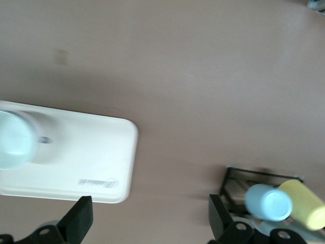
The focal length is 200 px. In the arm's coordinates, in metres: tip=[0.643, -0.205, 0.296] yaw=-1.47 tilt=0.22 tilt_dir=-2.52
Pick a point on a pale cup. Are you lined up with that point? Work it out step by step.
Pale cup: at (15, 140)
Going straight down, the gripper lands at: (144, 115)
Offset right in the image ~ -0.274 m
Offset up in the image ~ -0.035 m
Image right, in the arm's axes = (cos(yaw), sin(yaw)) = (cos(-1.47), sin(-1.47)) = (0.101, -0.995)
Image up, in the arm's axes = (-sin(yaw), cos(yaw)) = (0.995, 0.101)
Move = offset right * image right + offset up * image up = -0.274 * (0.101, -0.995) + (-0.035) * (0.995, 0.101) = (-0.062, 0.269) m
New position = tip + move = (0.643, -0.205) + (-0.062, 0.269) = (0.581, 0.064) m
Length of the move = sqrt((-0.062)**2 + 0.269**2) = 0.276 m
Lined up (within 0.02 m)? 0.276 >= 0.02, so no
